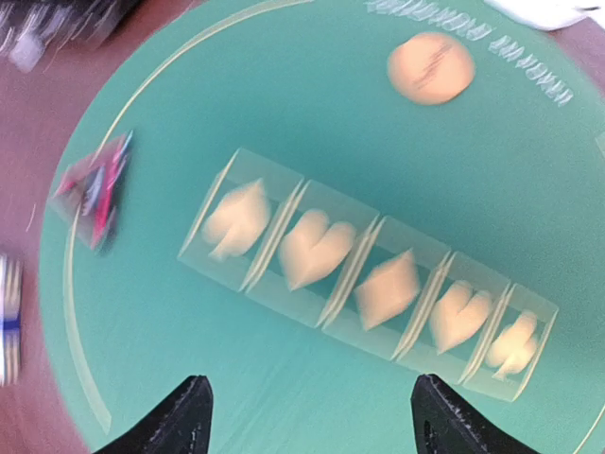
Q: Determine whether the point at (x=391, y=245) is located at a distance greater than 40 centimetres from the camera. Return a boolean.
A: False
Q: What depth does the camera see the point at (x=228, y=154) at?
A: It's 17.8 centimetres away.
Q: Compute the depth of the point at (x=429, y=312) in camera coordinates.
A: Close to 16.1 centimetres.
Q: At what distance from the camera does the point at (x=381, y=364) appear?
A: The depth is 15.9 centimetres.
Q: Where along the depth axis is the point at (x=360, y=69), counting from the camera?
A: That's 18.2 centimetres.
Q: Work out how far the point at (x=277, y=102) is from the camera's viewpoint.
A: It's 18.1 centimetres away.
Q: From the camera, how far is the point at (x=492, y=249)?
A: 16.4 centimetres or so.
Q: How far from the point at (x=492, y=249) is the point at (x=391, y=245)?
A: Somewhere around 6.2 centimetres.
